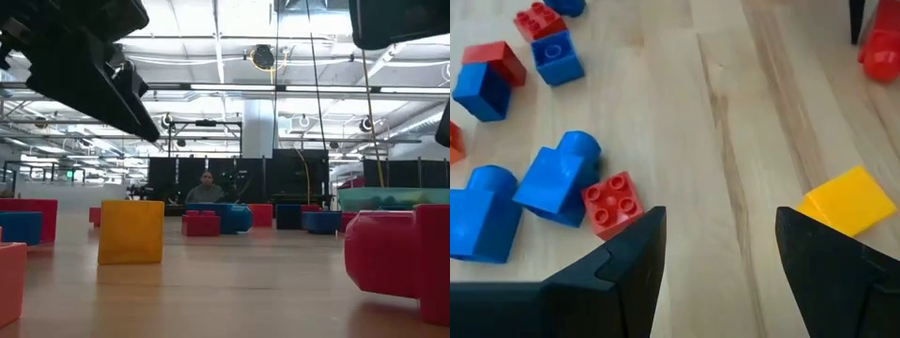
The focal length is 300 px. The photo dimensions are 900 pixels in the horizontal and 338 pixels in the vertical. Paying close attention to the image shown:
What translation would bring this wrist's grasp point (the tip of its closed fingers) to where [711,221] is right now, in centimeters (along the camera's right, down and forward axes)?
(0.7, 1.4, 8.7)

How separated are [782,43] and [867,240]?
0.575 ft

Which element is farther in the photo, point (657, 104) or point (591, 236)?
point (657, 104)

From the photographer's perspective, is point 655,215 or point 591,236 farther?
point 591,236

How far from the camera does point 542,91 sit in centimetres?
26.0

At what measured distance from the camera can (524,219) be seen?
21.0 cm

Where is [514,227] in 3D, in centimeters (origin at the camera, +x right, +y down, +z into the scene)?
(-10.6, 3.9, 20.4)

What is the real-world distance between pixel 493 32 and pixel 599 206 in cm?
23.0

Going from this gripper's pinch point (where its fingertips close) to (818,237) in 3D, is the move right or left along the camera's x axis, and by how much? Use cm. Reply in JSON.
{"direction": "right", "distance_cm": 2.1}

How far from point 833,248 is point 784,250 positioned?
0.96 inches

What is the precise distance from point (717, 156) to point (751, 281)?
0.09 metres

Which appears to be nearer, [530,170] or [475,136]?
[530,170]

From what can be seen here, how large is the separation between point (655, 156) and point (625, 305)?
0.529 feet

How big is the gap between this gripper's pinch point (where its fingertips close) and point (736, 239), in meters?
0.09

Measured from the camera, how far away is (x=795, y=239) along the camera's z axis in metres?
0.09

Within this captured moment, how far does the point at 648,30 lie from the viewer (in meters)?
0.28

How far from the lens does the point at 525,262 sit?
19.7 centimetres

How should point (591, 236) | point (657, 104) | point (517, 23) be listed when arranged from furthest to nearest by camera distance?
point (517, 23) → point (657, 104) → point (591, 236)

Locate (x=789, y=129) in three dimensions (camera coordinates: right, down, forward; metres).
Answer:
(0.084, -0.029, 0.220)

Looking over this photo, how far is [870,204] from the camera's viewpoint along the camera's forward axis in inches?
6.24

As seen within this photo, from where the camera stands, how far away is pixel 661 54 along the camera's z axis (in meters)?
0.27

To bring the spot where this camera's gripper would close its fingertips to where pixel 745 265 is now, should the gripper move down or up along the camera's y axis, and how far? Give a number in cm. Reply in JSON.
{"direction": "down", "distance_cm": 3.8}

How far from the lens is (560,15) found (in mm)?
301

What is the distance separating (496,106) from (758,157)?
0.20 m

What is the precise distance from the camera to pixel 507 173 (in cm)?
20.6

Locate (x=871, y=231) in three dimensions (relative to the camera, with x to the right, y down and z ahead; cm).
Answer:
(12.3, 3.9, 18.2)

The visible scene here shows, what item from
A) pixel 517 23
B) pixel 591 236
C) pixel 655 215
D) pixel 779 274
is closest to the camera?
pixel 655 215
